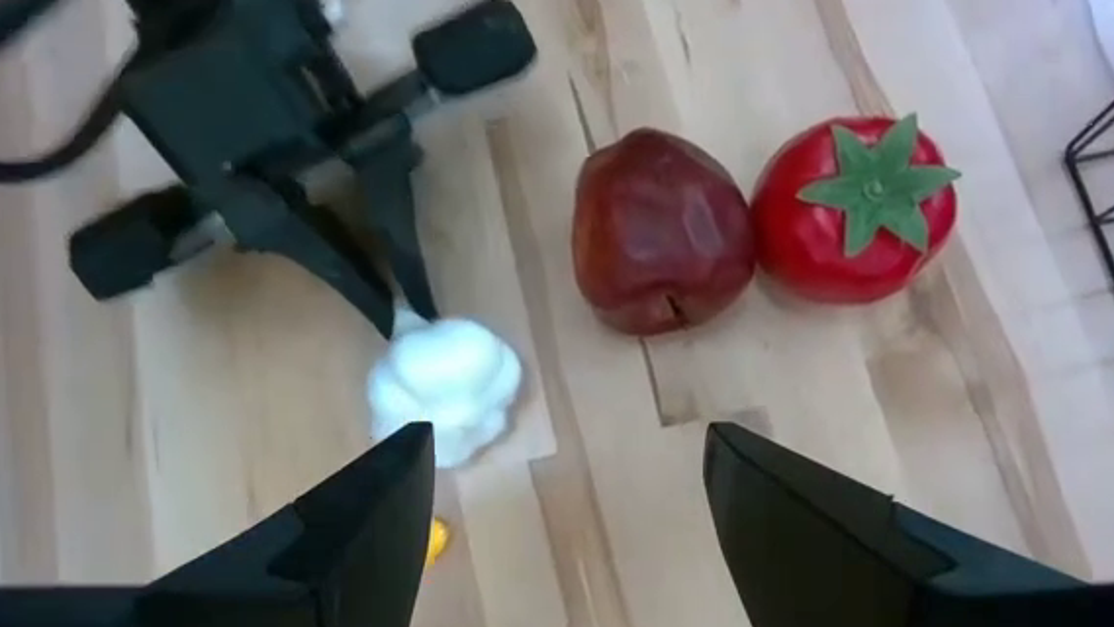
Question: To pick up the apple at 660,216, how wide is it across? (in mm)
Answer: 62 mm

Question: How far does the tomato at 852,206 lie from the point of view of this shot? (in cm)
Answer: 21.0 cm

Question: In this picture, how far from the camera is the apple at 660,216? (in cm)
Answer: 21.7 cm

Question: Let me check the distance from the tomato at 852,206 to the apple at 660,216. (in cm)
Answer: 6.3 cm

